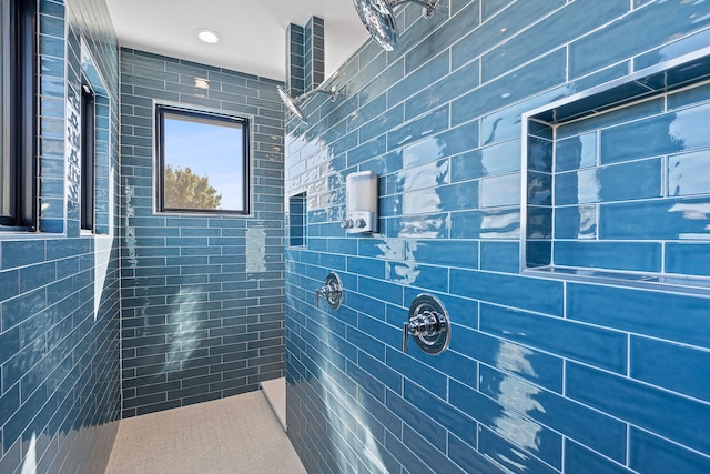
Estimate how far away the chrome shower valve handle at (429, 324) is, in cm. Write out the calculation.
Endpoints: (428, 294), (428, 354)
Actual span ≈ 17.5 cm
Apparent span = 354 - 294 = 60 px
Focal length ≈ 340 px
Depth = focal length × actual span / apparent span = 340 × 17.5 / 60 = 99.2 cm
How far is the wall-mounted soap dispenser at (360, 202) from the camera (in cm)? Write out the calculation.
Endpoints: (360, 171), (359, 233)
Actual span ≈ 22.7 cm
Apparent span = √((360 - 359)² + (233 - 171)²) = 62 px
Depth = focal length × actual span / apparent span = 340 × 22.7 / 62 = 124.5 cm
